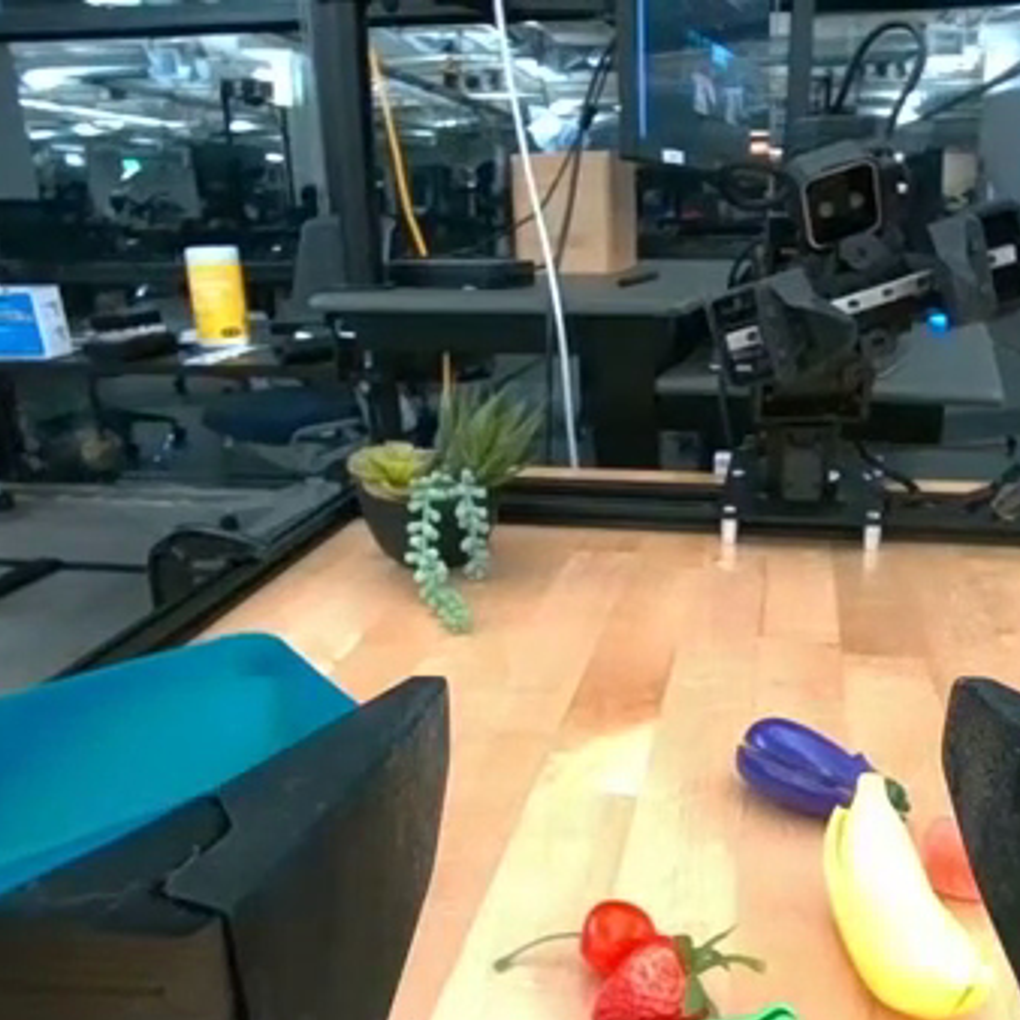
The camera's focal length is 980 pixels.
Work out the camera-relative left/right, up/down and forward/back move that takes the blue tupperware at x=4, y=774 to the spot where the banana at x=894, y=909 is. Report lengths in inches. 12.9 to the right, 1.0 down and 3.0 back
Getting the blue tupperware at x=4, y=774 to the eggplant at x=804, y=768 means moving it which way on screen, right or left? right
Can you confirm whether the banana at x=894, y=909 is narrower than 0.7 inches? No
